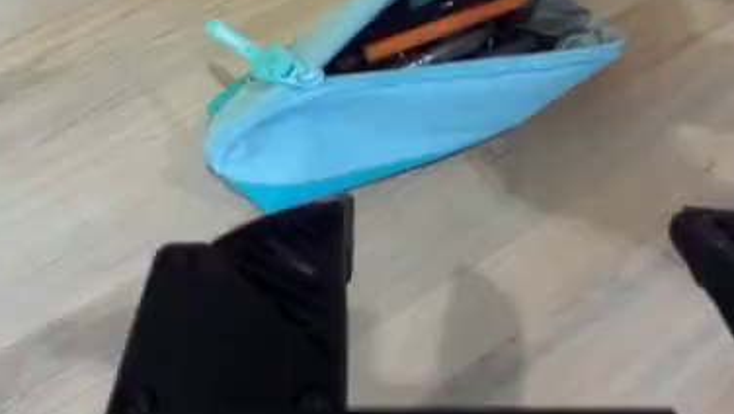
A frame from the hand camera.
(1) At what distance from the camera does the point at (453, 149) appear? Roughly is fine.
Solution: 16 in from the camera.
(2) If I'm looking through this camera, how far away is the point at (416, 403)? Roughly is fine.
Solution: Depth: 16 in.
(3) How far would I have to move to get from the point at (416, 243) to the point at (120, 260) in a straight line? Roughly is fine.
Solution: Just about 7 in.
(4) Compare the depth of the point at (543, 114) and the point at (120, 260). Which is farther?
Solution: The point at (543, 114) is further.
(5) 10 in — is the point at (14, 295) closer than that to the camera? Return a boolean.
Solution: False
(6) Camera distance of the point at (108, 151)? Roughly is fine.
Solution: Close to 16 in.
(7) From this vantage point, how far off is the point at (416, 243)? Roughly is fine.
Solution: It's roughly 17 in from the lens.
(8) How far are the point at (416, 403) and the point at (453, 149) from each other? Roughly is fine.
Solution: Around 6 in, point to point.
